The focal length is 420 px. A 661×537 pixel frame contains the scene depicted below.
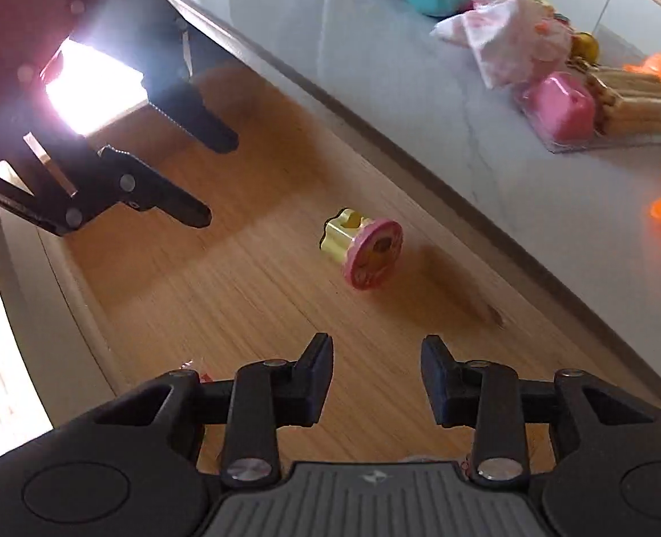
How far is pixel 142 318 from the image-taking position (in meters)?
0.26

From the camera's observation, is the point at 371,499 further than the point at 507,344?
No

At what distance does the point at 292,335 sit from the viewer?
260mm

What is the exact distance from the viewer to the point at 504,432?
0.217 ft

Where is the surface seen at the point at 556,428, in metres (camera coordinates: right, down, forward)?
(0.045, 0.033, 0.073)

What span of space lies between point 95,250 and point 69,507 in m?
0.28

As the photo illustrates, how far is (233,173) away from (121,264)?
11.0cm

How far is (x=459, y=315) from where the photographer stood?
0.887 feet

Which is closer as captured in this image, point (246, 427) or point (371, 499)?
point (371, 499)

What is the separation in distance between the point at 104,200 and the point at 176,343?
4.78 inches

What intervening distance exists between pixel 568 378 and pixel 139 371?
0.768 ft

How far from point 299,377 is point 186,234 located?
0.22 metres

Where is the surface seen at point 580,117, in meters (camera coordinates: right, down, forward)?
(0.104, -0.063, 0.149)

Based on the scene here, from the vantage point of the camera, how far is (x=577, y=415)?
6.4 centimetres

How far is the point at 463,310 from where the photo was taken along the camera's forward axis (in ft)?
0.89

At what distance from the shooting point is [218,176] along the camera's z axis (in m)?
0.32

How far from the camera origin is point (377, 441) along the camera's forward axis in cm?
23.0

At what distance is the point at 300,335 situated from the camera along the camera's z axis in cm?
26.0

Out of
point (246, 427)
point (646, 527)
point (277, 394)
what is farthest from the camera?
point (277, 394)

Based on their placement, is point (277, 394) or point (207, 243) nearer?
point (277, 394)

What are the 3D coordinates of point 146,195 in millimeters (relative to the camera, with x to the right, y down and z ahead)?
(-78, -30, 167)

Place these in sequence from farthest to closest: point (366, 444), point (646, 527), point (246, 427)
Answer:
1. point (366, 444)
2. point (246, 427)
3. point (646, 527)

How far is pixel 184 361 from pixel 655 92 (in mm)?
315
